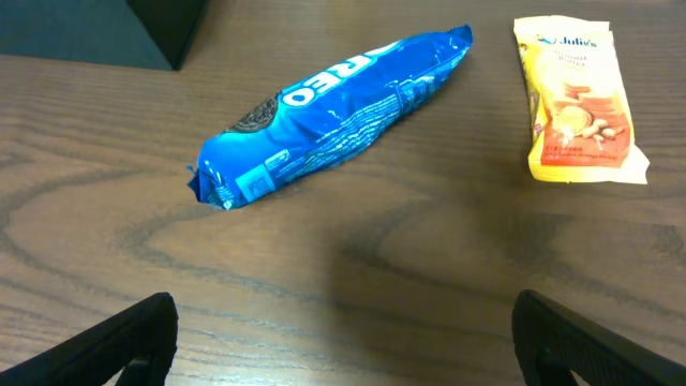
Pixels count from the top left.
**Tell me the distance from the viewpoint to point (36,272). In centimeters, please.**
20.5

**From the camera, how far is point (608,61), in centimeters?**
22.1

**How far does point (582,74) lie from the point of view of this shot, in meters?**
0.214

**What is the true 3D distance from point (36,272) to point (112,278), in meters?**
0.048

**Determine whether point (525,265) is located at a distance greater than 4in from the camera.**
Yes.

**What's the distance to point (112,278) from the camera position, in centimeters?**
20.1

